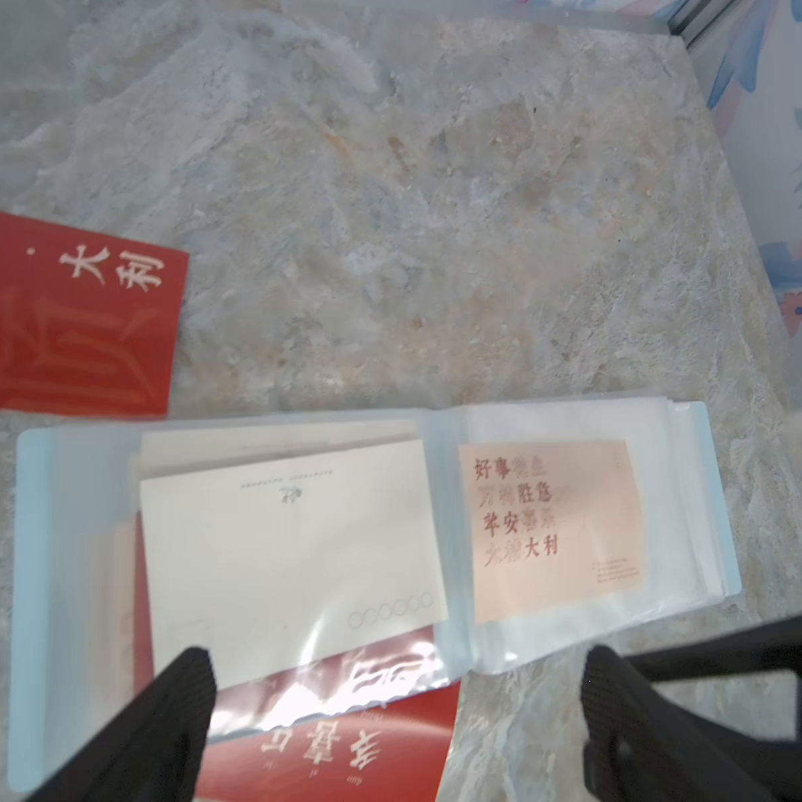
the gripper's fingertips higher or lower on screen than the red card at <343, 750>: higher
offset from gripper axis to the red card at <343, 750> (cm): left 3 / down 17
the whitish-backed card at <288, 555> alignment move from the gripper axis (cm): left 6 / down 7
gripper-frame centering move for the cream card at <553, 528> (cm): right 10 / down 10
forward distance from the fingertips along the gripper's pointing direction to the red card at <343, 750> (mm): 71
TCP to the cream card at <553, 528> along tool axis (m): 0.16
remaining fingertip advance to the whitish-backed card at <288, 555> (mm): 106
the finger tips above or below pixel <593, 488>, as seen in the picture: below
